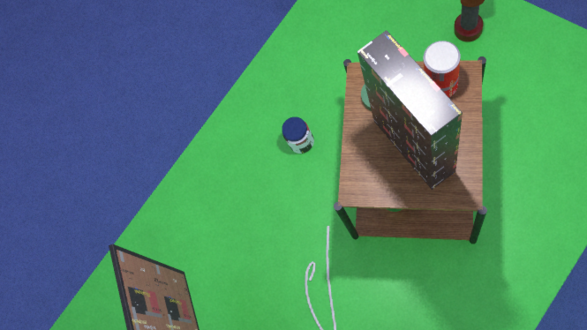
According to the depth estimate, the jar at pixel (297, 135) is 1.46 meters from the camera.
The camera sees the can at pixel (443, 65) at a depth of 1.10 meters.
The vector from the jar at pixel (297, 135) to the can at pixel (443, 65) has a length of 0.46 meters.
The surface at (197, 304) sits 1.48 meters from the camera.
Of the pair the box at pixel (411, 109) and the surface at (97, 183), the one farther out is the surface at (97, 183).
